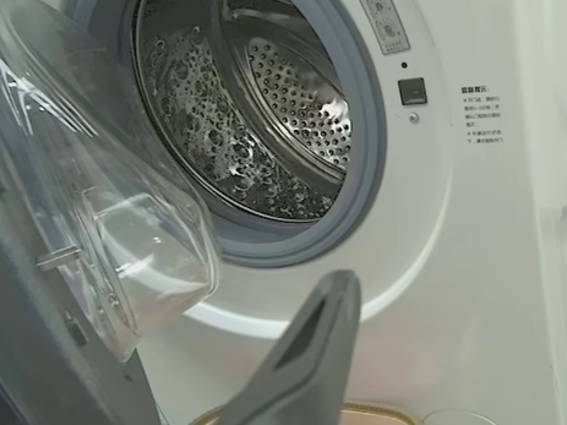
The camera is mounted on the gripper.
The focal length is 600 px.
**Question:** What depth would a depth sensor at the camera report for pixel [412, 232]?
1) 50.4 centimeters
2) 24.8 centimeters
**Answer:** 1)

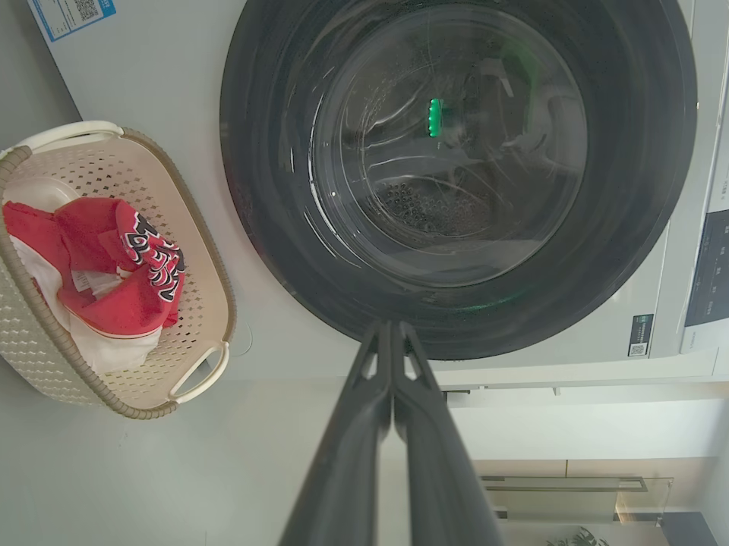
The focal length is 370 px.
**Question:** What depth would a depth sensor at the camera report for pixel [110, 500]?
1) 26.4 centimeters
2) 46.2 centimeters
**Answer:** 2)

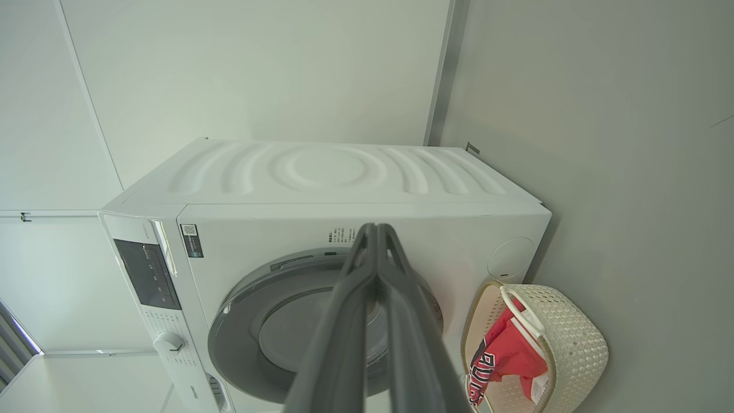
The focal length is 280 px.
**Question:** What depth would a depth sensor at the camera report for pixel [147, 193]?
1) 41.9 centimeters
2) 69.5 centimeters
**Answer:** 1)

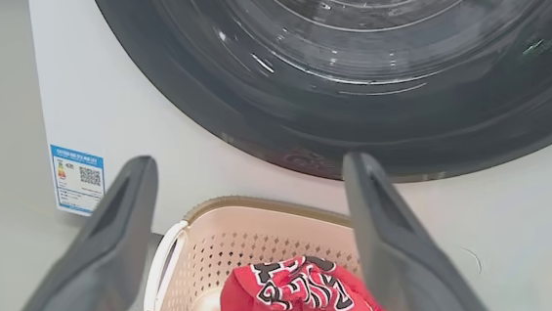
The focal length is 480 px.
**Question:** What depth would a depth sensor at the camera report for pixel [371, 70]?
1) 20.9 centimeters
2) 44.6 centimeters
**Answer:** 2)

